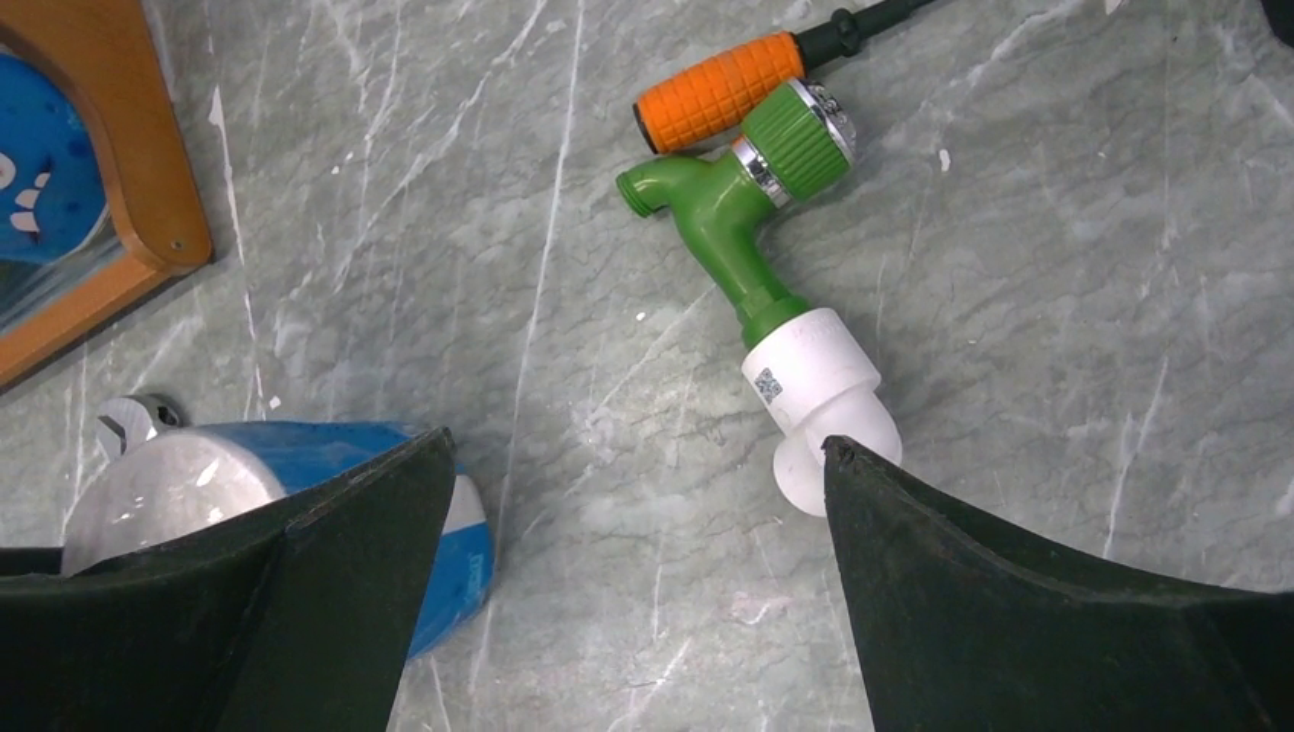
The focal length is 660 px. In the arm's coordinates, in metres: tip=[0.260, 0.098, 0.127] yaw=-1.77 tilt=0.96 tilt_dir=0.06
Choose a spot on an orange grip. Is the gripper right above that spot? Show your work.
Orange grip: pixel (693, 105)
Spot straight below the gripper: (749, 424)
Error right in the image ~ -0.015 m
Error up in the image ~ 0.118 m
Image right, in the arm's axes = (cos(yaw), sin(yaw)) = (cos(-1.77), sin(-1.77)) = (-0.198, -0.980)
Image up, in the arm's axes = (-sin(yaw), cos(yaw)) = (0.980, -0.198)
Move = error right * image right + error up * image up = -0.015 * (-0.198, -0.980) + 0.118 * (0.980, -0.198) = (0.119, -0.009) m
Target = tip + move = (0.260, 0.098) + (0.119, -0.009) = (0.379, 0.089) m
Length of the move = sqrt(0.119**2 + (-0.009)**2) = 0.119 m
Lined up (within 0.02 m)? 0.119 >= 0.02, so no
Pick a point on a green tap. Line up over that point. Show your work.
Green tap: pixel (788, 156)
Spot straight below the gripper: (749, 424)
Error right in the image ~ 0.021 m
Error up in the image ~ 0.092 m
Image right, in the arm's axes = (cos(yaw), sin(yaw)) = (cos(-1.77), sin(-1.77)) = (-0.198, -0.980)
Image up, in the arm's axes = (-sin(yaw), cos(yaw)) = (0.980, -0.198)
Move = error right * image right + error up * image up = 0.021 * (-0.198, -0.980) + 0.092 * (0.980, -0.198) = (0.086, -0.039) m
Target = tip + move = (0.260, 0.098) + (0.086, -0.039) = (0.346, 0.059) m
Length of the move = sqrt(0.086**2 + (-0.039)**2) = 0.094 m
Already lined up (within 0.02 m)? 0.094 >= 0.02, so no
